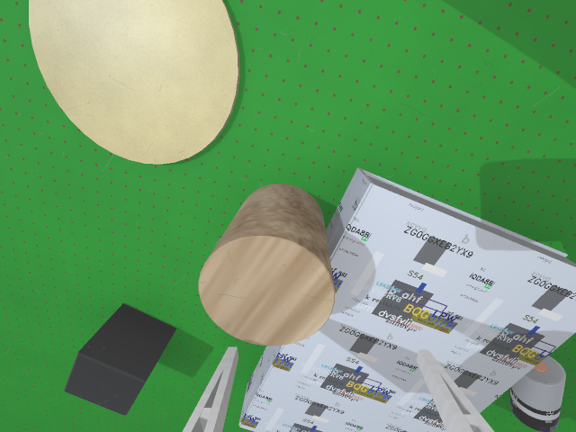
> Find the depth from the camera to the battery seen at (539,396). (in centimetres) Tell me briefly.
I'd say 16.8 cm.
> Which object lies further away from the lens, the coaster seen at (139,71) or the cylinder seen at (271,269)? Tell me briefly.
The coaster, it's more distant.
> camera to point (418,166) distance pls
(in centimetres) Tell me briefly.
About 13.9 cm from the camera.
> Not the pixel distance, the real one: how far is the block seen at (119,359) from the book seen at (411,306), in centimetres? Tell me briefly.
Close to 17.8 cm.
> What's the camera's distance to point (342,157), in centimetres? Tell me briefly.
It's roughly 14.0 cm from the lens.
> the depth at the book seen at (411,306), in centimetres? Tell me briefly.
Somewhere near 13.7 cm.
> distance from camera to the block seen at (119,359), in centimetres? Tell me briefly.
The camera is 16.1 cm from the block seen at (119,359).
